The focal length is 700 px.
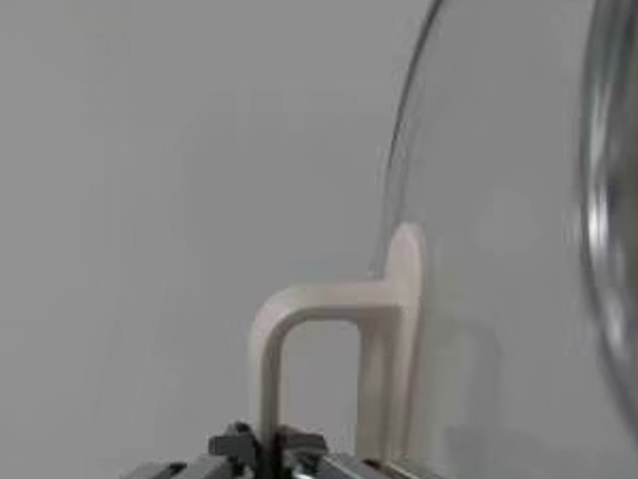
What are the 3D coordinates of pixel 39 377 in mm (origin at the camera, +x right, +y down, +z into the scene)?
(-204, 101, 485)

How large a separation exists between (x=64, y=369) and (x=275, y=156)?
0.705ft

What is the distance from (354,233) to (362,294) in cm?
26.0

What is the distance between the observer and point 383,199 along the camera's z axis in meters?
0.485

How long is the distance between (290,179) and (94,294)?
160mm

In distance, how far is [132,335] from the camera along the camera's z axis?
486 millimetres

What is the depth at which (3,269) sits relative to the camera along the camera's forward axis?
1.548ft

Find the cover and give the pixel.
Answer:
(498, 199)

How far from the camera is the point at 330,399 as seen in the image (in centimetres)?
50.4

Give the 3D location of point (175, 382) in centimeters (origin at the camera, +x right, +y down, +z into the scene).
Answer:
(-10.4, 10.3, 49.3)

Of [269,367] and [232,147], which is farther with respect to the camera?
[232,147]

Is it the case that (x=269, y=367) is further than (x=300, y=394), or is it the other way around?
(x=300, y=394)

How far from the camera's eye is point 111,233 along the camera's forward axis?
1.557 feet

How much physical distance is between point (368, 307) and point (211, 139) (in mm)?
273

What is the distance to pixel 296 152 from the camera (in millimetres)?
477

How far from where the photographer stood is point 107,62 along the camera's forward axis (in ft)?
1.504

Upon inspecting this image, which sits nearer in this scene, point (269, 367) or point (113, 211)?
point (269, 367)

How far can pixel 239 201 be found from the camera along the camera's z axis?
1.570 feet
